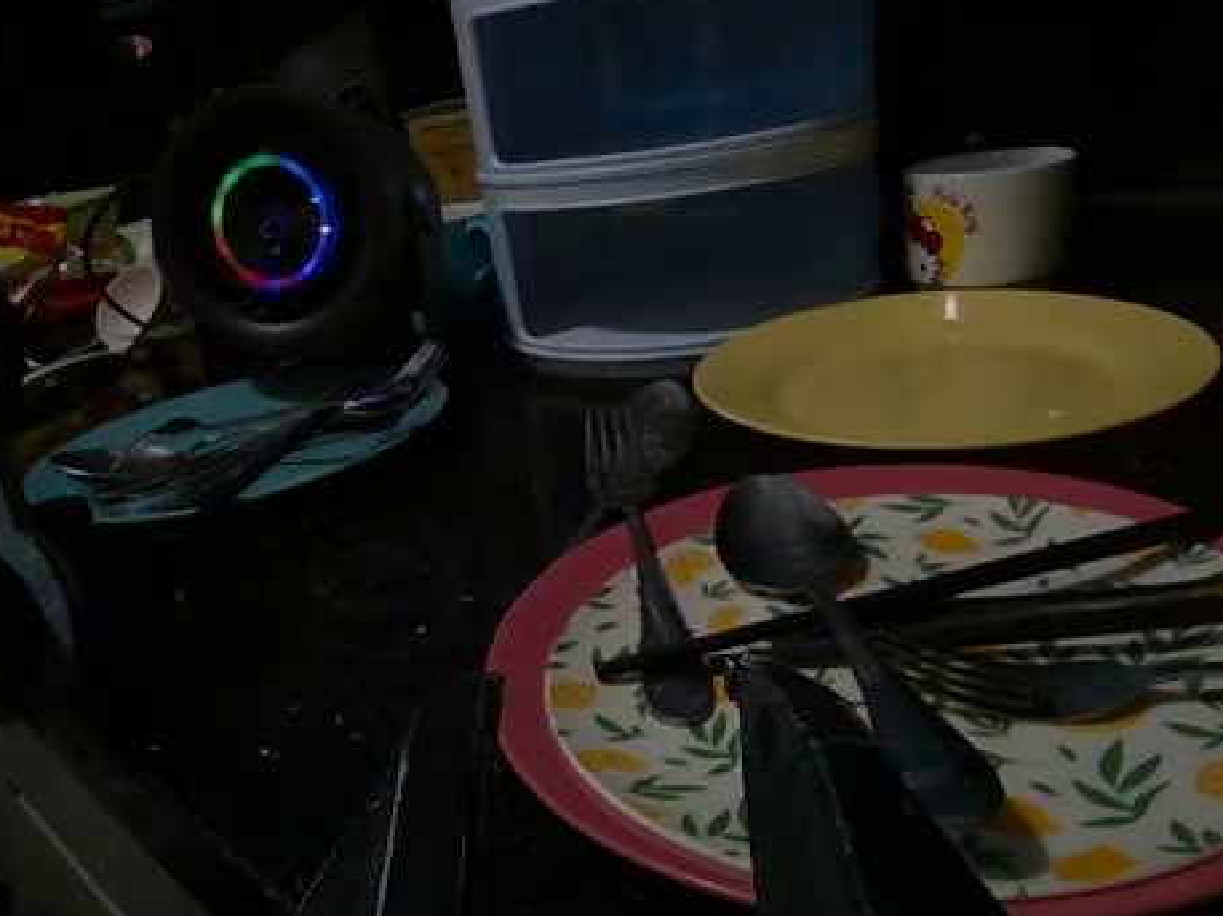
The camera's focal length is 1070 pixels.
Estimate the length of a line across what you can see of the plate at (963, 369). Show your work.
True span ≈ 20.9 cm
Edges: (698, 369), (1216, 369)
Span in pixels = 1216 - 698 = 518 px
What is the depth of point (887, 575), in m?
0.325
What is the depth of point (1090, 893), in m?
0.196
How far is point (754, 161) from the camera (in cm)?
51.5
